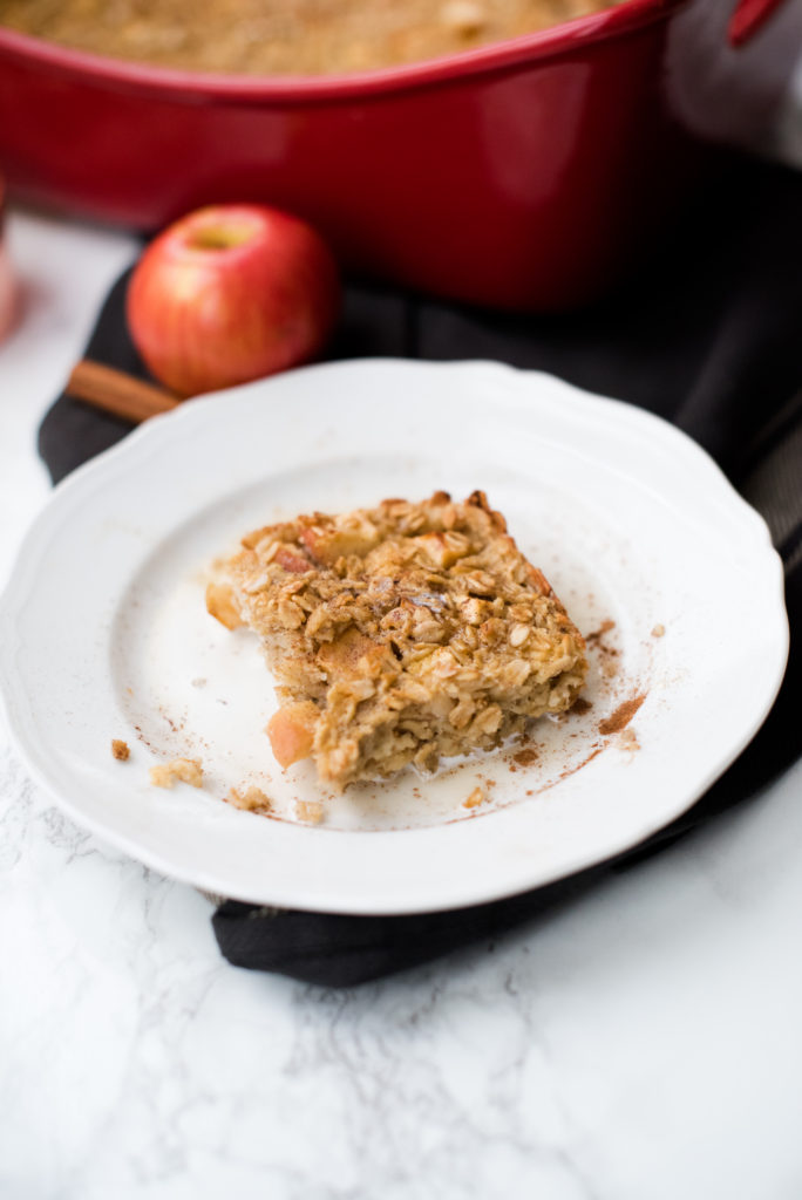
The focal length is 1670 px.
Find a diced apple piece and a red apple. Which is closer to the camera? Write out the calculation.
Diced apple piece: at (338, 541), depth ≈ 44.9 cm
Red apple: at (231, 298), depth ≈ 51.4 cm
Compare the depths: 44.9 < 51.4
Answer: diced apple piece
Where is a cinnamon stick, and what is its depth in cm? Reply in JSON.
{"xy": [117, 391], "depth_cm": 52.8}
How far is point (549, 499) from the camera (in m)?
0.488
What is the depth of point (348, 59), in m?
0.575
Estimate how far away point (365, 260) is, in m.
0.572
